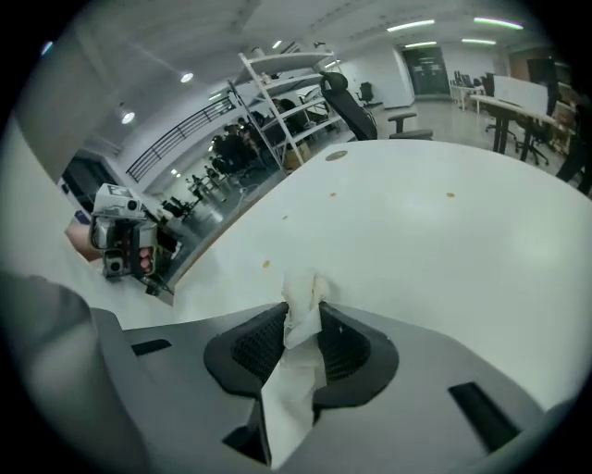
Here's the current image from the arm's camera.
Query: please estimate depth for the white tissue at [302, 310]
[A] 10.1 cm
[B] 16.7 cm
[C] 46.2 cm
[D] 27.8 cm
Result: A
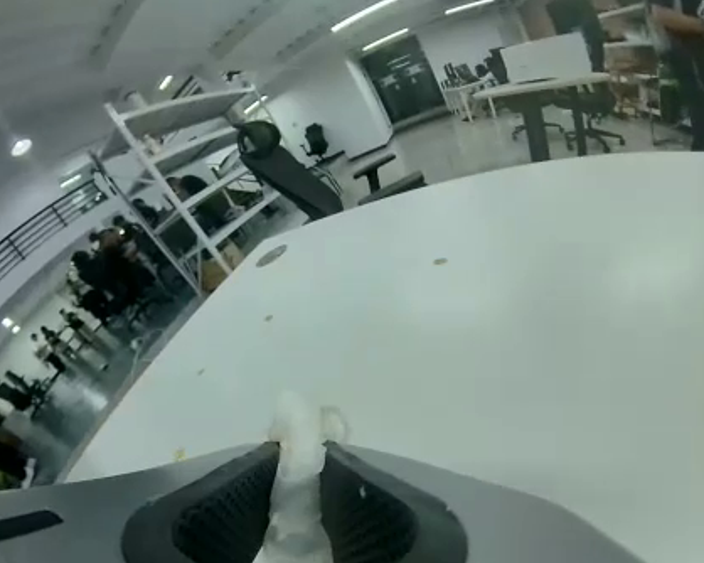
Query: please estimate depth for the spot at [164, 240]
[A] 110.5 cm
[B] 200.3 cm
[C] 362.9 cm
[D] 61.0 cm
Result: B
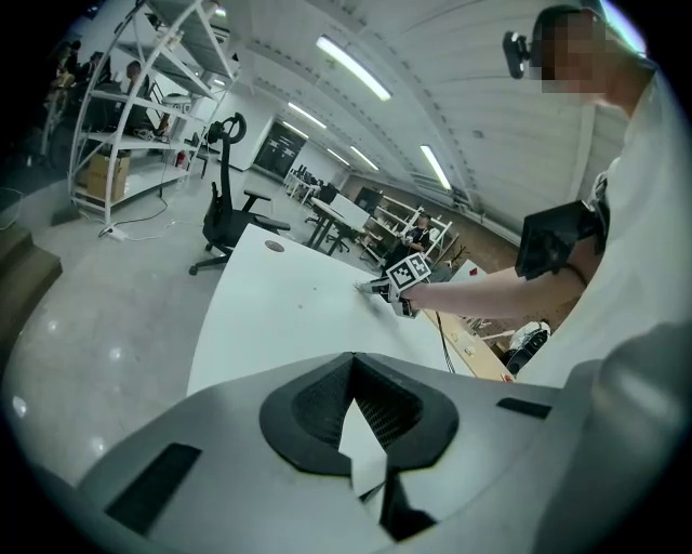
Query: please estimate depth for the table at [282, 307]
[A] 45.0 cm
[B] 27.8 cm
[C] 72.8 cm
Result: B
